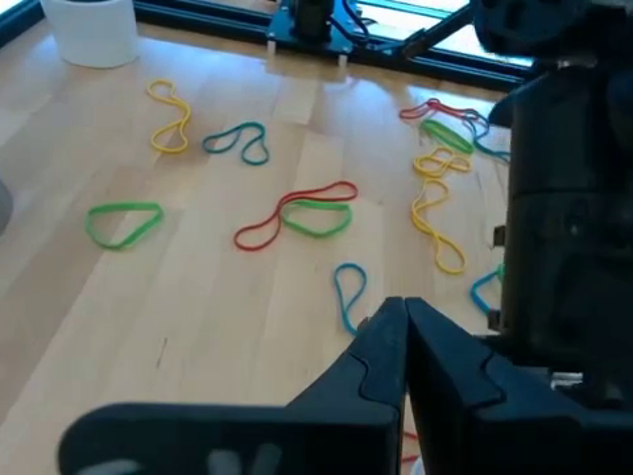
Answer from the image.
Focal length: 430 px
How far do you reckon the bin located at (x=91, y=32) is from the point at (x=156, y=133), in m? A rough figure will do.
0.16 metres.

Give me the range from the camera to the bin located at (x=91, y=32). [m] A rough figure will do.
0.52 metres.

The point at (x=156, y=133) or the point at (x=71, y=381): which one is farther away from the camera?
The point at (x=156, y=133).

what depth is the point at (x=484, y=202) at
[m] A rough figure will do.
0.47 metres.

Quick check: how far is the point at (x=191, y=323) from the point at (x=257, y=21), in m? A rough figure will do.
0.53 metres.

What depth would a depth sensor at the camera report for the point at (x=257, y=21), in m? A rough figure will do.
0.68 metres.

